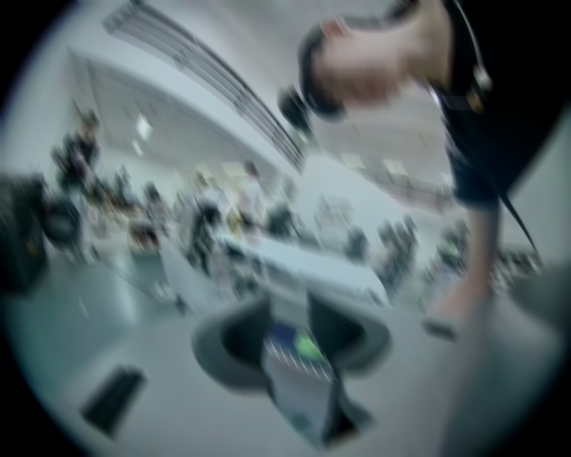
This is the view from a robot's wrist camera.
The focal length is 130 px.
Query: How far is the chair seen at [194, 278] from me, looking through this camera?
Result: Roughly 0.42 m.
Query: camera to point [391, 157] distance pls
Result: Somewhere near 5.22 m.
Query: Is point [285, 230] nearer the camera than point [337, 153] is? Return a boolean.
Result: True
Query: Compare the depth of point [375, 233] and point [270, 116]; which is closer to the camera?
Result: point [270, 116]
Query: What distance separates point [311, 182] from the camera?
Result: It's 4.13 m away.
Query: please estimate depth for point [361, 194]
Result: About 3.48 m.
